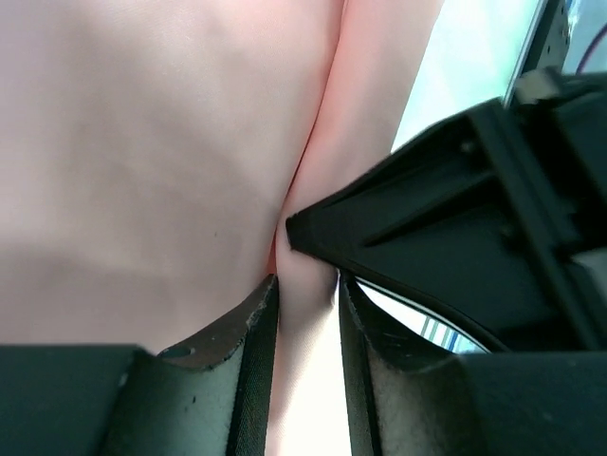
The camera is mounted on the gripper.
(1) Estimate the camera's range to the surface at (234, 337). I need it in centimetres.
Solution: The surface at (234, 337) has a depth from the camera of 8.2 cm.
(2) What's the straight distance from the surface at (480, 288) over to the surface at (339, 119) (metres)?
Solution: A string stretched from the surface at (480, 288) to the surface at (339, 119) would measure 0.089 m.
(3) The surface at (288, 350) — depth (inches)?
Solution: The surface at (288, 350) has a depth from the camera of 6.3 in.
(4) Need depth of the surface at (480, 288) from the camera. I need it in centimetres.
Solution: Seen from the camera, the surface at (480, 288) lies at a depth of 9.9 cm.
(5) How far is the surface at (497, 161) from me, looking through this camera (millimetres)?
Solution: From where the picture was taken, the surface at (497, 161) is about 98 mm away.
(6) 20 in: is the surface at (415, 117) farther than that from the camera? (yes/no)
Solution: no
